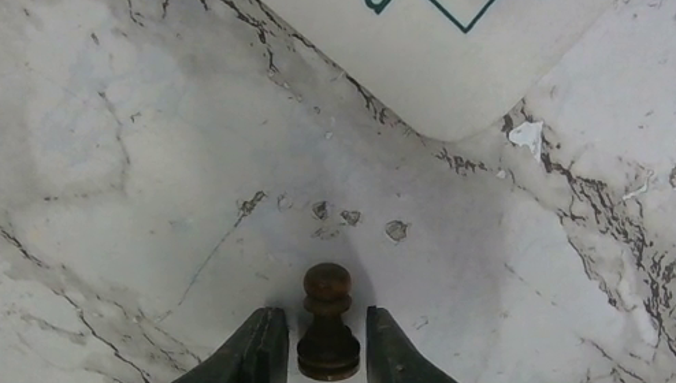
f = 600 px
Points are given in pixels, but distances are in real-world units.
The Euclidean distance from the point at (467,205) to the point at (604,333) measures 6.0 cm.
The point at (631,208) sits 14.9 cm from the camera.
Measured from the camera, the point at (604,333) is 16.4 cm away.
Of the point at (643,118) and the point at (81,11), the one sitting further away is the point at (643,118).
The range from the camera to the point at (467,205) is 14.4 cm.
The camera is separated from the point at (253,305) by 14.9 cm.
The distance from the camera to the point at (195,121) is 12.9 cm.
